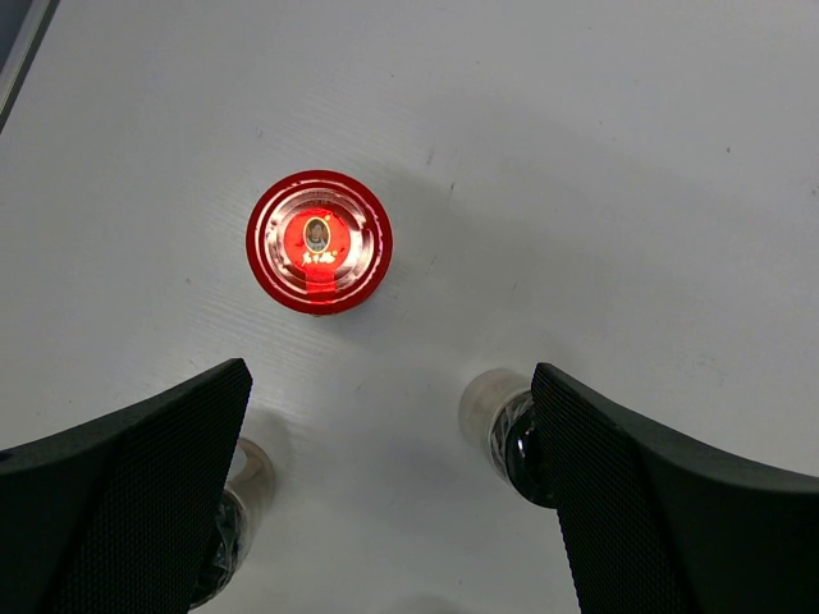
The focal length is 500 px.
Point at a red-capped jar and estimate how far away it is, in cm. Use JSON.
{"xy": [320, 233], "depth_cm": 22.5}
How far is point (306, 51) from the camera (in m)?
0.356
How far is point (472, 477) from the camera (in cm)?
36.7
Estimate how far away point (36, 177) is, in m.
0.336
